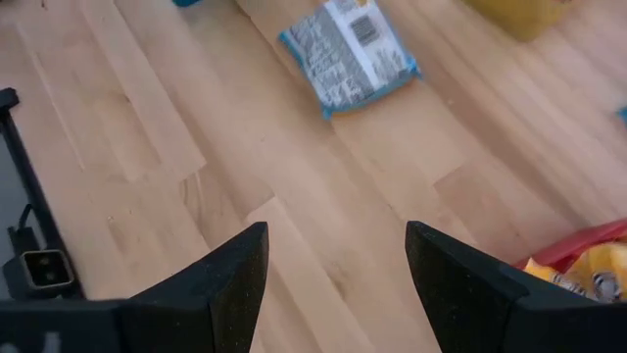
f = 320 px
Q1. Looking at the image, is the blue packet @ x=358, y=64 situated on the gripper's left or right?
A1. I'd say right.

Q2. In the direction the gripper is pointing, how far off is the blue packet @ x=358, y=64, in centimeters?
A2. Looks like 24.7 cm.

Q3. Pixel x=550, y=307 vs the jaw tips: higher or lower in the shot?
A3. In the shot, pixel x=550, y=307 appears lower than the jaw tips.

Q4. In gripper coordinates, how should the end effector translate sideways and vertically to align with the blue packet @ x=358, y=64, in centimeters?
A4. Go 3.7 cm right and 5.2 cm up.

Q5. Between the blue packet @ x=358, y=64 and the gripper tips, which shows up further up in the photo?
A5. The blue packet @ x=358, y=64 is further up in the photo.

